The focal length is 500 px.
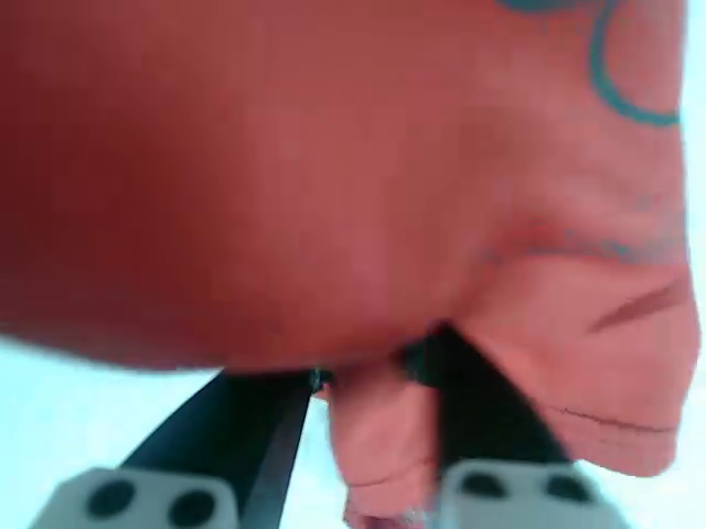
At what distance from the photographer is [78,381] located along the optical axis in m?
0.144

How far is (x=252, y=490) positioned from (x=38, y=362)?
0.320ft

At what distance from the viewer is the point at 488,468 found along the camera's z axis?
80 mm

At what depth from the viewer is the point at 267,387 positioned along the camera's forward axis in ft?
0.353

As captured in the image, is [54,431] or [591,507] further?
[54,431]

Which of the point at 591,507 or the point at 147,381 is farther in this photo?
the point at 147,381

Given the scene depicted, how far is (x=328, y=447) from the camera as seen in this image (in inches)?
6.42

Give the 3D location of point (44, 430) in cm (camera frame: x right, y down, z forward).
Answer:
(-9.4, 4.9, 14.8)

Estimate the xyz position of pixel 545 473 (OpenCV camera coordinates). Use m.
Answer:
(0.029, 0.033, 0.079)

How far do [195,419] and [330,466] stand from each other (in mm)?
83

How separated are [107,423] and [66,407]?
0.49 inches

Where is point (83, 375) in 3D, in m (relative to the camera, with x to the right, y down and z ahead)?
(-0.080, 0.032, 0.144)

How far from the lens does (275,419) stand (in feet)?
0.315

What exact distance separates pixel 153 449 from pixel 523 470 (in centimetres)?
6.1

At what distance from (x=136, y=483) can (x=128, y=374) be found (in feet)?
0.259

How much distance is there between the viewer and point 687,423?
17.5cm

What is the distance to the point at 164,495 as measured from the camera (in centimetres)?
7.2

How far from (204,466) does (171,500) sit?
0.034 feet

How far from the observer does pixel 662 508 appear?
187 millimetres

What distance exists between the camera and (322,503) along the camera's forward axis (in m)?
0.168

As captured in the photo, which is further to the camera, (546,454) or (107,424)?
(107,424)
